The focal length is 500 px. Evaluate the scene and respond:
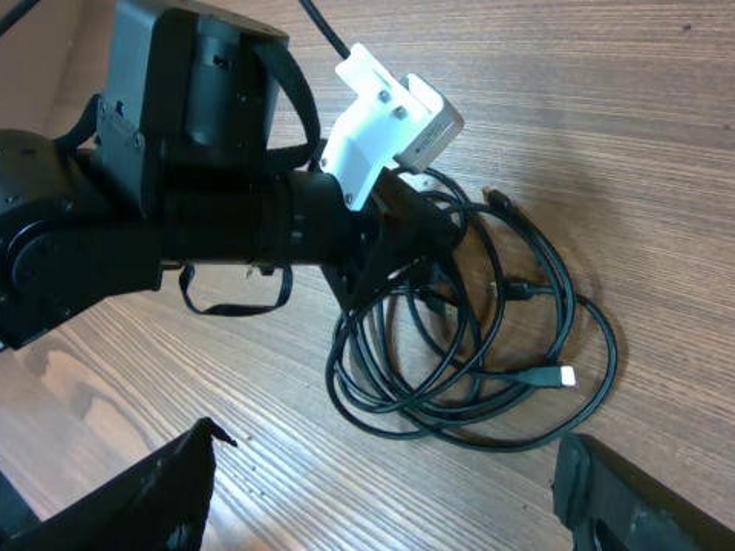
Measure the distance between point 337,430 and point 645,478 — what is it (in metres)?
0.354

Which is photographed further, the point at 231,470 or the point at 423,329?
the point at 231,470

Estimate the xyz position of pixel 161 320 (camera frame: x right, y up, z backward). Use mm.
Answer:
(-225, -49, -554)

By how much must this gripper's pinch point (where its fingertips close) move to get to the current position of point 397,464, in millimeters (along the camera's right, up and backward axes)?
(18, -107, -277)

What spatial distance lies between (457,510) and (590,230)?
0.696ft

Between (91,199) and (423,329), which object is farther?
(423,329)

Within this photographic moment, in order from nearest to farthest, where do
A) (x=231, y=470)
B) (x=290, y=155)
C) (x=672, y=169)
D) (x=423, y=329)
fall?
(x=290, y=155)
(x=672, y=169)
(x=423, y=329)
(x=231, y=470)

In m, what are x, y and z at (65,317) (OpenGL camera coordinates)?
(-0.125, -0.017, -0.210)

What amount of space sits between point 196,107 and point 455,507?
29.8 cm

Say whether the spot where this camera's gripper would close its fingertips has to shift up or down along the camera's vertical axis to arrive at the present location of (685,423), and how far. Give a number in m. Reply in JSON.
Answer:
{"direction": "down", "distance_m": 0.051}

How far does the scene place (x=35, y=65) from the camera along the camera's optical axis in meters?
0.752

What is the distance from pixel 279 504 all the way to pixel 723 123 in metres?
0.432

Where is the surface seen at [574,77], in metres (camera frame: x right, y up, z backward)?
(0.147, 0.140, -0.342)

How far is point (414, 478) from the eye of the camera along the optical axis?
0.363 meters

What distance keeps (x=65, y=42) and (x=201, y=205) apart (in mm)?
736

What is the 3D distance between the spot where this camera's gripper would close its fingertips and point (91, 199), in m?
0.168

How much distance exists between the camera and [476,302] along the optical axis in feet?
1.170

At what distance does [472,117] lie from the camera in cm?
38.2

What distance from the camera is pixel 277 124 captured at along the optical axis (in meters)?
0.502

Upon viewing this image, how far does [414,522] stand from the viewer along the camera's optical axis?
0.358 m

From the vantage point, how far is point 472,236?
36.7cm

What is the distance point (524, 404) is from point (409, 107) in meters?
0.205

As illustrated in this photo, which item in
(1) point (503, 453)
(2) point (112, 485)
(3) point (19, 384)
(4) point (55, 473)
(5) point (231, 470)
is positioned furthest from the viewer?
(3) point (19, 384)

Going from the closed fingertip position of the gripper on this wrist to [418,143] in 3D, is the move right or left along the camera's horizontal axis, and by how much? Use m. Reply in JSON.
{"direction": "right", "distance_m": 0.023}

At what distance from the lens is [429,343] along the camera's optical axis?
0.369 meters

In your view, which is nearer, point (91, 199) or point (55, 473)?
point (91, 199)

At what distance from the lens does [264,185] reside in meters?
0.256
